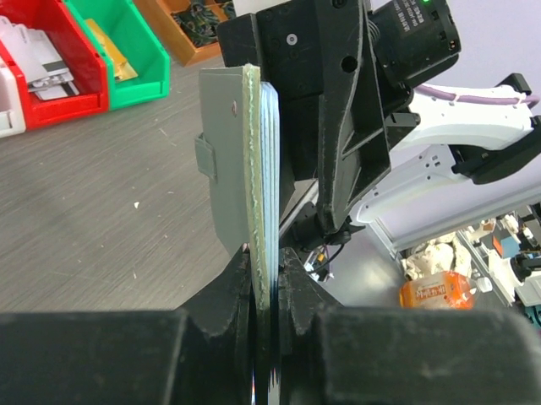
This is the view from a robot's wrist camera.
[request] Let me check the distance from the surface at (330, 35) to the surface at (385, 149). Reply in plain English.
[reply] Looks like 67 mm.
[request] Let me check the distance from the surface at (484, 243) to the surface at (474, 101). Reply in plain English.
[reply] Looks like 1320 mm.
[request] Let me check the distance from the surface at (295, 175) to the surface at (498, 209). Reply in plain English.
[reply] Looks like 796 mm.
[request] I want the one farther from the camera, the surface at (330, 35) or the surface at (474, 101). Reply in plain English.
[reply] The surface at (474, 101) is the farther one.
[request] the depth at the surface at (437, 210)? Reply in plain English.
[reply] Roughly 919 mm.
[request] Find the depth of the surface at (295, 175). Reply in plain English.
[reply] Roughly 224 mm.
